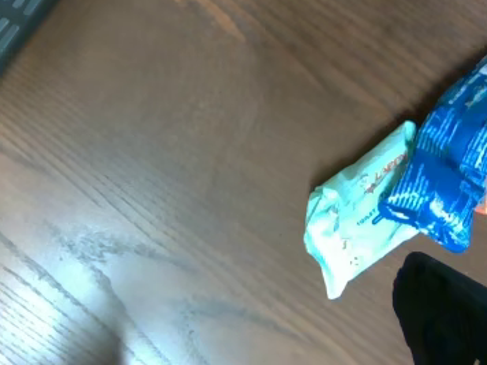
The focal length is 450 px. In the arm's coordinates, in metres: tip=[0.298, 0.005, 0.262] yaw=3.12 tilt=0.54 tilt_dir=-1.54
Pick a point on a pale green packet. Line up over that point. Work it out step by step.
Pale green packet: pixel (352, 235)
Going straight down, the gripper lands at: (188, 189)
Offset right in the image ≈ 0.121 m
Offset up in the image ≈ -0.029 m
Image right, in the arm's axes = (cos(yaw), sin(yaw)) = (cos(3.12), sin(3.12)) = (-1.000, 0.022)
Image up, in the arm's axes = (-sin(yaw), cos(yaw)) = (-0.022, -1.000)
Move = offset right · image right + offset up · image up = 0.121 · (-1.000, 0.022) + (-0.029) · (-0.022, -1.000) = (-0.120, 0.032) m
Target = tip + move = (0.298, 0.005) + (-0.120, 0.032) = (0.178, 0.037) m
Distance to move = √((-0.120)² + 0.032²) = 0.124 m
Lined up before the move (within 0.02 m)? 0.124 ≥ 0.02, so no
